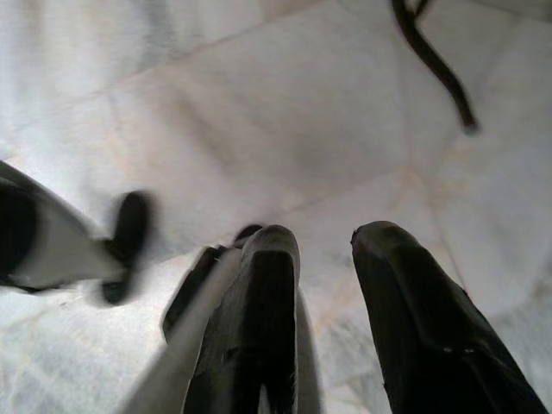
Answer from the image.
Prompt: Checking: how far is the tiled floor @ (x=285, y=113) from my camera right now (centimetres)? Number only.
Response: 61.0

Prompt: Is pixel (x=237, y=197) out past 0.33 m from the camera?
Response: yes

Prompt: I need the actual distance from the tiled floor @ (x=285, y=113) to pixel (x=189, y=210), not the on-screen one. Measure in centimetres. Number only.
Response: 23.9

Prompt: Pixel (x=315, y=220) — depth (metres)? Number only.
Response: 0.630

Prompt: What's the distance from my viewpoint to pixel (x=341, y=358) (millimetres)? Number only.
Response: 637

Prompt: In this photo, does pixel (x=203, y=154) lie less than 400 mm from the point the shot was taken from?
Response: no

